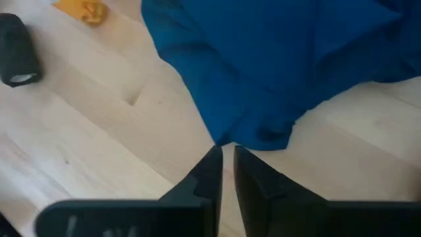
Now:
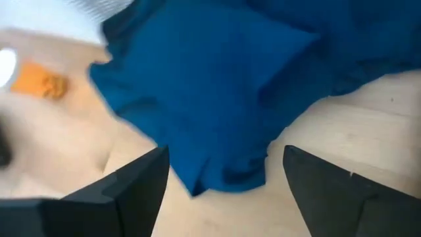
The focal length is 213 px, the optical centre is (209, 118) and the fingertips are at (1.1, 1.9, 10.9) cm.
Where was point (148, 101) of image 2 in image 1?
[199, 45]
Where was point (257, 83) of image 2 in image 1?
[321, 50]
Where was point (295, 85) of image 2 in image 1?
[353, 60]
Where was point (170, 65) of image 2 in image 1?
[236, 13]
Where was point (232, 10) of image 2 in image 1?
out of view
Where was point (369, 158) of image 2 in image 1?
[388, 146]
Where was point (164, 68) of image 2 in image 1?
[228, 15]
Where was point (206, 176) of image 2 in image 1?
[236, 130]
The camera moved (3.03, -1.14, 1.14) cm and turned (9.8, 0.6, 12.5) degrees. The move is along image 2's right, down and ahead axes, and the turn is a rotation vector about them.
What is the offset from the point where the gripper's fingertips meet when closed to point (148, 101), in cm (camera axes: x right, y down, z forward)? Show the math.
In image 1: (199, 45)
Lens distortion: small
Corrected for the turn = (199, 45) rotated by (-9.8, -0.6, -12.5) degrees = (186, 87)
Disparity in x = 186 - 148 = 38 px
Pixels from centre = 186 - 209 = -23 px
Depth = (focal length * move right - pixels from centre * move ahead) / disparity = (213 * 3.03 - (-23) * 1.14) / 38 = (645.39 - (-26.22)) / 38 = 671.61 / 38 = 17.7 cm
Right of the camera = (x - centre x) * depth / focal length = (148 - 209) * 17.7 / 213 = -5.1 cm
Down from the camera = (y - centre y) * depth / focal length = (101 - 118) * 17.7 / 213 = -1.4 cm
Offset = (right, down, depth) - fingertips = (-5.1, -1.4, 17.7) - (1.1, 1.9, 10.9) = (-6.2, -3.3, 6.8) cm
Would the fingertips close on that exact spot? no
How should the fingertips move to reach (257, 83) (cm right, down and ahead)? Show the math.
In image 1: (321, 50)
Lens distortion: small
Corrected for the turn = (321, 50) rotated by (-9.8, -0.6, -12.5) degrees = (300, 68)
Disparity in x = 300 - 257 = 43 px
Pixels from centre = 300 - 209 = 91 px
Depth = (focal length * move right - pixels from centre * move ahead) / disparity = (213 * 3.03 - 91 * 1.14) / 43 = (645.39 - 103.74) / 43 = 541.65 / 43 = 12.6 cm
Right of the camera = (x - centre x) * depth / focal length = (257 - 209) * 12.6 / 213 = 2.8 cm
Down from the camera = (y - centre y) * depth / focal length = (83 - 118) * 12.6 / 213 = -2.1 cm
Offset = (right, down, depth) - fingertips = (2.8, -2.1, 12.6) - (1.1, 1.9, 10.9) = (1.7, -4.0, 1.7) cm
Would the fingertips close on that exact spot? no
